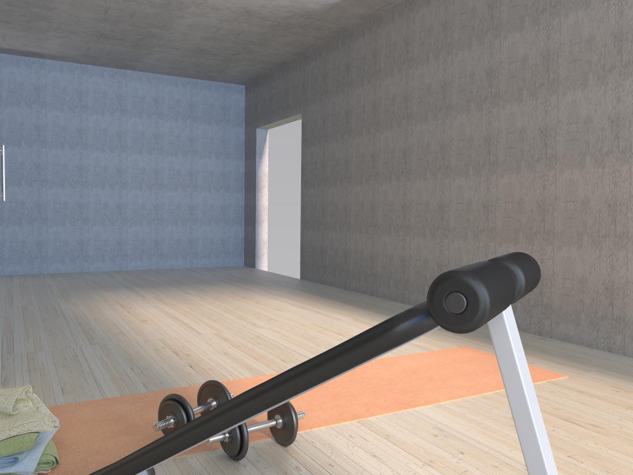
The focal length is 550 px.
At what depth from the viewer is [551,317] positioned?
366 centimetres

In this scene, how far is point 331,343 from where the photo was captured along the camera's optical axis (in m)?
3.46

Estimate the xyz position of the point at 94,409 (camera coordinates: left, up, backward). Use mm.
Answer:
(915, -708, -2262)

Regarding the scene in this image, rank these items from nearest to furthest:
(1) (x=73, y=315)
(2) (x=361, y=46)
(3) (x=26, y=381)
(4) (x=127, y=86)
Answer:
1. (3) (x=26, y=381)
2. (1) (x=73, y=315)
3. (2) (x=361, y=46)
4. (4) (x=127, y=86)

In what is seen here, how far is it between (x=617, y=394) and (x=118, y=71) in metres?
7.10

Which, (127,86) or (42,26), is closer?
(42,26)

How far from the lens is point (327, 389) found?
2.54m

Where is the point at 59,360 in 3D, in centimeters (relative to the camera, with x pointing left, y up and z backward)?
(141, -67, -301)

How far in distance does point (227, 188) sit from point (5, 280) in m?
3.22

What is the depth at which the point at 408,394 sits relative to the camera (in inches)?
98.2

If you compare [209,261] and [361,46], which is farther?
[209,261]

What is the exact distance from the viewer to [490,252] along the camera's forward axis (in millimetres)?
4124

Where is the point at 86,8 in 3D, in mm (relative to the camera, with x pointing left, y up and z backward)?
(2215, 2203, -5287)

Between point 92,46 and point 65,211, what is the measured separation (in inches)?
85.5

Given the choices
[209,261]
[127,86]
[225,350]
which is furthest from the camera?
[209,261]

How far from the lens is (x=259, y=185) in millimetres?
8086

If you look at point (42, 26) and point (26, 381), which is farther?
point (42, 26)

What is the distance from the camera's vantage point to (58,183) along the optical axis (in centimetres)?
719

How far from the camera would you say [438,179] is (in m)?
4.62

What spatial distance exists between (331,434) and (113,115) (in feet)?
21.6

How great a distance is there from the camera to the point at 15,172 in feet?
22.8

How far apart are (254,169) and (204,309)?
3810 mm

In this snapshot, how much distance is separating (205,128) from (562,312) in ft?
19.5
